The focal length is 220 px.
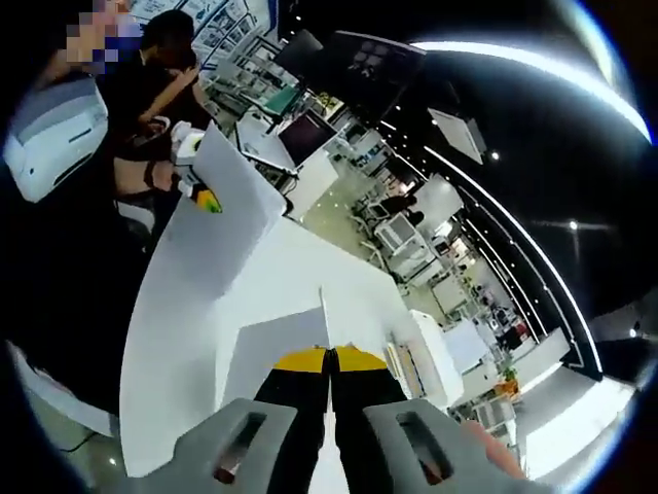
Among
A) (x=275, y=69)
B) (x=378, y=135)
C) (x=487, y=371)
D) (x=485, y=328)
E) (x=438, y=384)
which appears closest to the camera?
(x=438, y=384)

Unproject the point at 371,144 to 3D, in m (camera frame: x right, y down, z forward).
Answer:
(1.085, -2.723, 5.067)

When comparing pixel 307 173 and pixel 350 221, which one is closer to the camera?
pixel 307 173

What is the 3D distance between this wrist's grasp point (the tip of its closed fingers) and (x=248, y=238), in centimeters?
23.8

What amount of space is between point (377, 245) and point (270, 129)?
2.899 metres

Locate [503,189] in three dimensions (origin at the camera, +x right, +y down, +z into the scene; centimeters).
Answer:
(335.3, -115.7, 306.5)

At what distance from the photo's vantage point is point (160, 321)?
11.37 inches

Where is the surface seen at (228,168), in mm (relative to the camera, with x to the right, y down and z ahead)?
(-146, -118, 274)

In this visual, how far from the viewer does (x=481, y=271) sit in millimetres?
4983

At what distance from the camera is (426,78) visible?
232.3cm

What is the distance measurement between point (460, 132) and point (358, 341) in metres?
3.314

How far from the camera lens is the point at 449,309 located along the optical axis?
4968mm

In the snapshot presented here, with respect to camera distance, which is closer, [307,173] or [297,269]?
[297,269]

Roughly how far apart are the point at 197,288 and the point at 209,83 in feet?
12.965

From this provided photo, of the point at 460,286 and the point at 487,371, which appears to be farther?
the point at 460,286

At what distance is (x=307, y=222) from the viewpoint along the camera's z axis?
2.941 metres

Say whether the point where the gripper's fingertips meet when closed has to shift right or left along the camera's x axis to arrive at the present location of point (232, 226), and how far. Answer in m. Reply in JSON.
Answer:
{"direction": "left", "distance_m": 0.165}

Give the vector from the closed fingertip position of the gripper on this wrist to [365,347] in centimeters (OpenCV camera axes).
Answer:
(11.0, 27.5, 54.7)

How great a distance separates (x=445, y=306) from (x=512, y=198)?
3319 millimetres

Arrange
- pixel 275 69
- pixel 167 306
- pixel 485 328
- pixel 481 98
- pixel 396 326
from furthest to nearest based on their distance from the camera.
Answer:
1. pixel 275 69
2. pixel 485 328
3. pixel 481 98
4. pixel 396 326
5. pixel 167 306

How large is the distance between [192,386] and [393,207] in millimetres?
3826

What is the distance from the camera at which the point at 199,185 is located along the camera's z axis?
0.995 ft

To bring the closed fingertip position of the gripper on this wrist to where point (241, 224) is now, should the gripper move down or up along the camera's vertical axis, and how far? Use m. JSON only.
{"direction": "up", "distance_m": 0.093}

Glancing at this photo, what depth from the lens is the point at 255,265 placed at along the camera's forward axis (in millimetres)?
574

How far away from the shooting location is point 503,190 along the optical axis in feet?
10.100

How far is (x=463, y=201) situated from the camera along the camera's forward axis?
5.182 m

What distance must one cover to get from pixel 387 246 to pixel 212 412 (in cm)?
334.9
